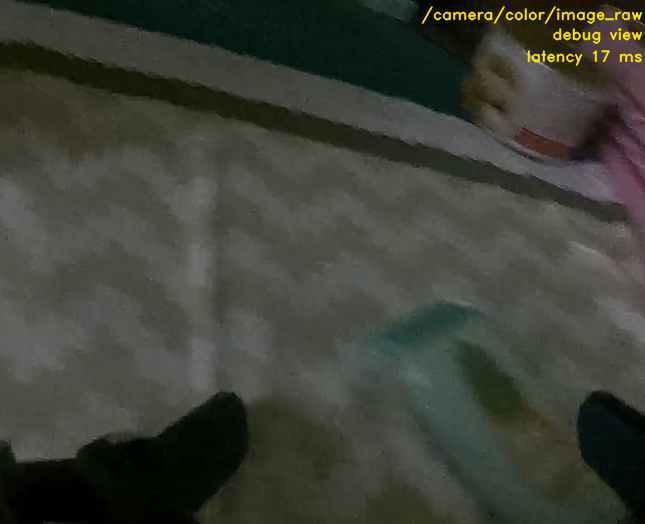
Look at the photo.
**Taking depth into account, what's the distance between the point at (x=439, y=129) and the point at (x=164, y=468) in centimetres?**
24.6

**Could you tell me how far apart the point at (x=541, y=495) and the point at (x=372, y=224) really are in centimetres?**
11.7

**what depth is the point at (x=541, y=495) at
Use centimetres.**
16.1

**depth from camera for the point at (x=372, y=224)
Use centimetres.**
23.4

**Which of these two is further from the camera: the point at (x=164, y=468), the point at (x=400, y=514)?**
point at (x=400, y=514)

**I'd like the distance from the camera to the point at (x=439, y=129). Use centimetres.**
31.0

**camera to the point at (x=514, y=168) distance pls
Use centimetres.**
30.9

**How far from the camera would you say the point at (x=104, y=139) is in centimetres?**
21.1

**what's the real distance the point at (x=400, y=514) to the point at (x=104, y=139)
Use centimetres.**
15.7

